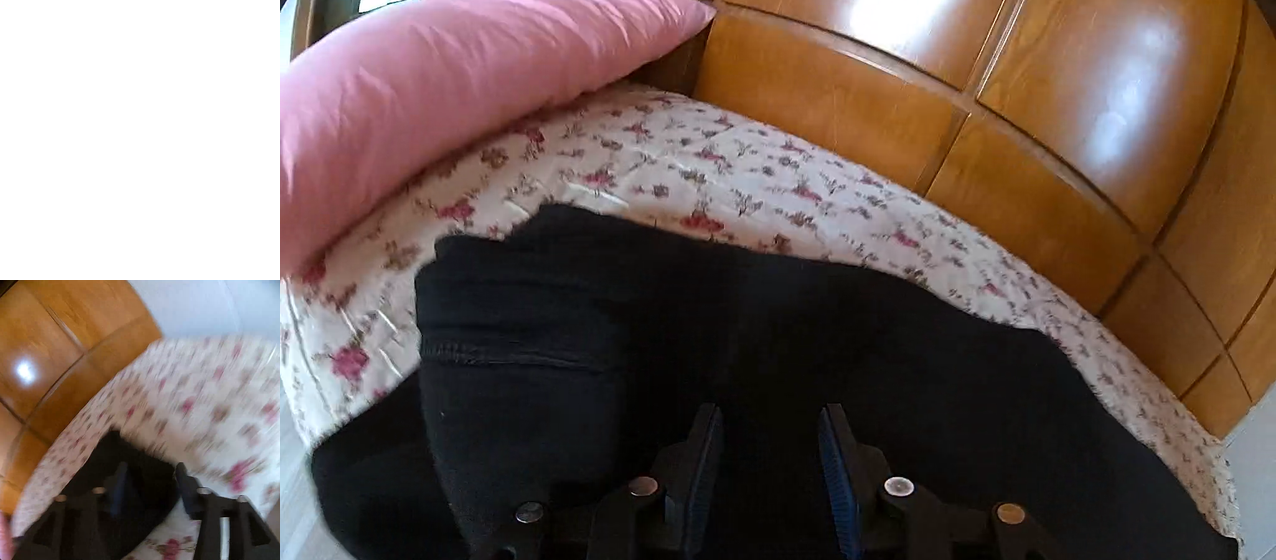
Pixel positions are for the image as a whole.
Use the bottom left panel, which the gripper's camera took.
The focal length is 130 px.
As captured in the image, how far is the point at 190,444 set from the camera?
5.60 inches

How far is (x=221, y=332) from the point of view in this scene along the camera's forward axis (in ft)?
1.191

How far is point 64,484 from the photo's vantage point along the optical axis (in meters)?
0.234

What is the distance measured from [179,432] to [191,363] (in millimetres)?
186

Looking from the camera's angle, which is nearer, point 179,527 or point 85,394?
point 179,527

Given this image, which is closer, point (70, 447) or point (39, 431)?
point (70, 447)

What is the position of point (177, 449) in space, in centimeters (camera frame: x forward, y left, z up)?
(14.8, -4.4, -3.5)

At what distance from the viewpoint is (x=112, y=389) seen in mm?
407

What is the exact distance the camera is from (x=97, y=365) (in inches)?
20.48

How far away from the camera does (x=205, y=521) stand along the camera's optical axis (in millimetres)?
44

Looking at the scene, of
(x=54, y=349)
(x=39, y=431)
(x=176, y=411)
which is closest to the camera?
(x=176, y=411)

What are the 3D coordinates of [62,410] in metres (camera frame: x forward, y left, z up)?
(0.499, 0.332, 0.046)

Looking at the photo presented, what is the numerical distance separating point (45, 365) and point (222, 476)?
0.609 metres

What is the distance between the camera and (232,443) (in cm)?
11.3

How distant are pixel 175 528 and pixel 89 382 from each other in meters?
0.569

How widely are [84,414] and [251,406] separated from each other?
1.395 feet

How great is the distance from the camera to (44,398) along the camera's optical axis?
438 millimetres
